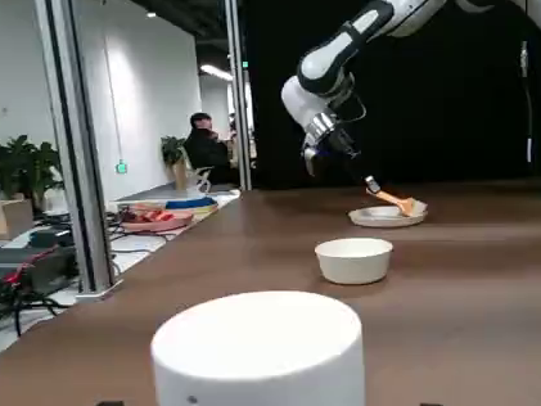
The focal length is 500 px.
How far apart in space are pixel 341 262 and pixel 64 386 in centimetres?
39.2

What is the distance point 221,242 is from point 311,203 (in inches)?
20.01

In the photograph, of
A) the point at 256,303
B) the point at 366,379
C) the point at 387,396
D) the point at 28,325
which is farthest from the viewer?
the point at 28,325

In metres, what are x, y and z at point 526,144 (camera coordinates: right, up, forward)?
(0.929, 0.212, 1.774)

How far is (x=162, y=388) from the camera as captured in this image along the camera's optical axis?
0.134 m

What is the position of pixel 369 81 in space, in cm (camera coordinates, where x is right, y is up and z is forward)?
(35.8, 43.3, 181.6)

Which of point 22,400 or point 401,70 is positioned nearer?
point 22,400

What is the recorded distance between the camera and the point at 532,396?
0.390 m

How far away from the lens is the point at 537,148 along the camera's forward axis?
1.771 meters

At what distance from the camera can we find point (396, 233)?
1037 millimetres

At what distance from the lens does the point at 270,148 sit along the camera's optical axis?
6.292 ft

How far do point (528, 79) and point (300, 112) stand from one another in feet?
3.323

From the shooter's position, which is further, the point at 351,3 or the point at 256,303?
the point at 351,3

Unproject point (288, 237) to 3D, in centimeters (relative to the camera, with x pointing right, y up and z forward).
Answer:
(4.0, -7.5, 107.8)

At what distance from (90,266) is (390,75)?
54.09 inches

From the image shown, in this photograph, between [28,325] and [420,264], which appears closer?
[28,325]

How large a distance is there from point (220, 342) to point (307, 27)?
1.832 meters

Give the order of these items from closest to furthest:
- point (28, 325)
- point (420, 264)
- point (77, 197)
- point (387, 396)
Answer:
point (387, 396)
point (28, 325)
point (77, 197)
point (420, 264)

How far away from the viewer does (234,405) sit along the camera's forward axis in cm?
12.1

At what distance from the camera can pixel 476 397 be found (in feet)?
1.299

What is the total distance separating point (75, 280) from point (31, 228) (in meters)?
0.619

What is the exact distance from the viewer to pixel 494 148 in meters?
1.791

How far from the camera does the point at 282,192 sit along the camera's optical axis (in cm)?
183.2
